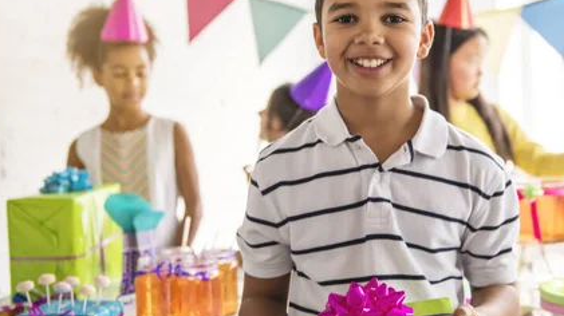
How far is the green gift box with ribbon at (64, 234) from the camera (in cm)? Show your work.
Endpoints: (8, 237), (123, 237)
Real size: about 18.0 cm
Size in the image = 123 - 8 = 115 px
Focal length: about 720 px
Distance = focal length * real size / size in the image = 720 * 18.0 / 115 = 112.7 cm
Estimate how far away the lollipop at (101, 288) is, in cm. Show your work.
Endpoints: (97, 275), (100, 301)
Real size: about 3.6 cm
Size in the image = sqrt((100 - 97)^2 + (301 - 275)^2) = 26 px
Distance = focal length * real size / size in the image = 720 * 3.6 / 26 = 99.7 cm
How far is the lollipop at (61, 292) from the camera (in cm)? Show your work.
Endpoints: (61, 280), (64, 310)
Real size: about 4.1 cm
Size in the image = sqrt((64 - 61)^2 + (310 - 280)^2) = 30 px
Distance = focal length * real size / size in the image = 720 * 4.1 / 30 = 98.4 cm
